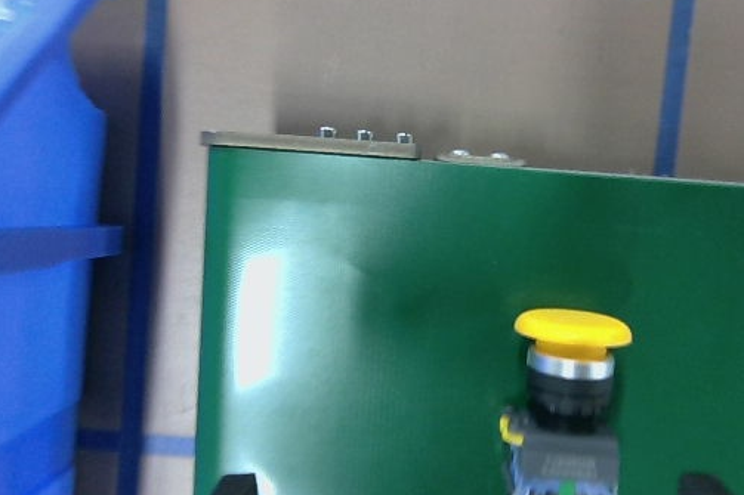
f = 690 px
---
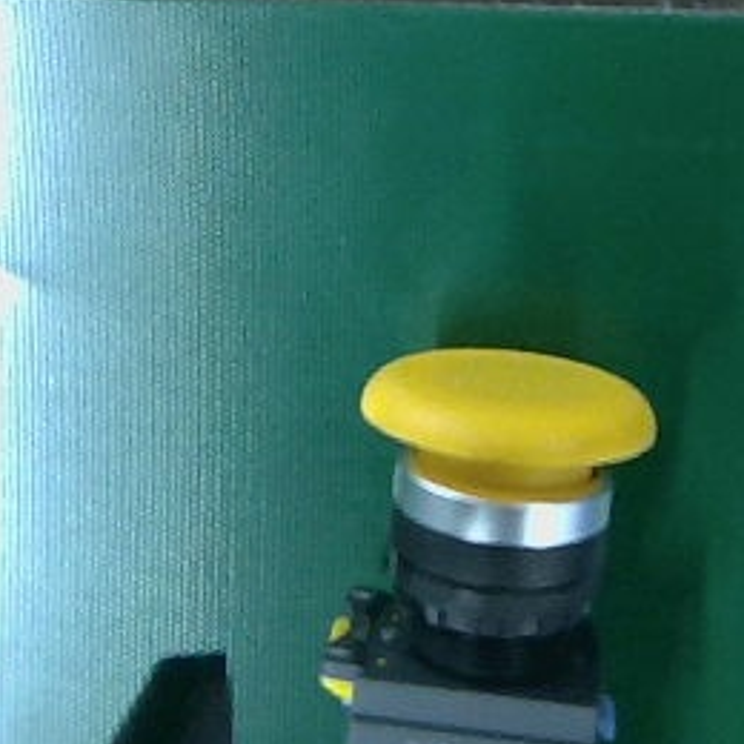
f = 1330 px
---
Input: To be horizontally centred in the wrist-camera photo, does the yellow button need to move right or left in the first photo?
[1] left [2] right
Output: 1
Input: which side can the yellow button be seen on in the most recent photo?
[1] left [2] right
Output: 2
